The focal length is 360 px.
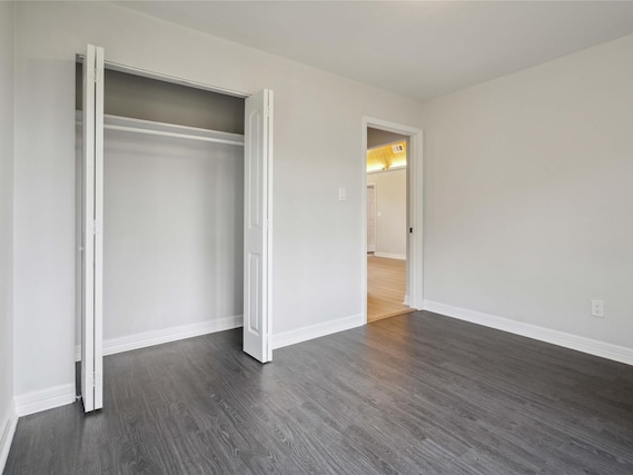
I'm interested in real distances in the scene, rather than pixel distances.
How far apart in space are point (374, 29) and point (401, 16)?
238 millimetres

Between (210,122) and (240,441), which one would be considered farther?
(210,122)

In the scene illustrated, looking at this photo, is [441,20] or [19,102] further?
[441,20]

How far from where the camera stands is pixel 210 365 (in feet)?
8.87

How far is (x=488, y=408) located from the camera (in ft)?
6.66

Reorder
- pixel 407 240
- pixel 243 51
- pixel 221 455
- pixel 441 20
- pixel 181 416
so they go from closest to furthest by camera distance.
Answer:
1. pixel 221 455
2. pixel 181 416
3. pixel 441 20
4. pixel 243 51
5. pixel 407 240

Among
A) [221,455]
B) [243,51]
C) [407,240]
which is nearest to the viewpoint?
[221,455]

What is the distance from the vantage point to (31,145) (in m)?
2.08

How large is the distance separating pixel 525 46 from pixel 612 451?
109 inches

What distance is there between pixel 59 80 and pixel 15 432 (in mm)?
1931

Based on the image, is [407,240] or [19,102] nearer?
[19,102]

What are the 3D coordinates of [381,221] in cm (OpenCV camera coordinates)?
(183, -44, 1002)

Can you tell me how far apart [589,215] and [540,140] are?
782mm

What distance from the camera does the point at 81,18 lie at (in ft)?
7.36

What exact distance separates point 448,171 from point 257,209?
2330 mm

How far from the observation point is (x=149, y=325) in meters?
3.16

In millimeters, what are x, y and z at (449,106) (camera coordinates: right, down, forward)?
(1479, -1450, 3898)

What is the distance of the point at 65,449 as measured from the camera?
5.75ft

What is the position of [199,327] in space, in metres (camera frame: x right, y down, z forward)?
(-1.09, 0.84, 3.41)

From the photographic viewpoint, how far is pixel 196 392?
2301 mm

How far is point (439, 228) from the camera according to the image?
405 cm

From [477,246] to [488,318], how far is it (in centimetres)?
75

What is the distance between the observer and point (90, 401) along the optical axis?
2050mm
